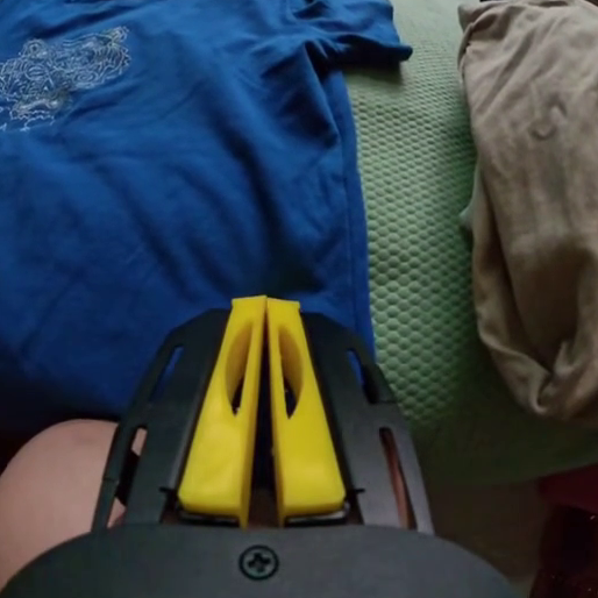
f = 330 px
**how far away is the blue t-shirt seen at (115, 215) from the camera in this shot
It may not be in the frame, in which case answer None.**
0.204 meters.

**distance camera the surface at (264, 85)**
0.262 meters.

**does the camera sit more than 0.14 meters from the green bed seen at (414, 239)
Yes or no? It may not be in the frame, in which case answer None.**
Yes.

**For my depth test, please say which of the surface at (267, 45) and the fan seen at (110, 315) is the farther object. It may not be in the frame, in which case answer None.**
None

**Between the surface at (271, 251) and the surface at (76, 50), what's the distance?**
0.334 meters.

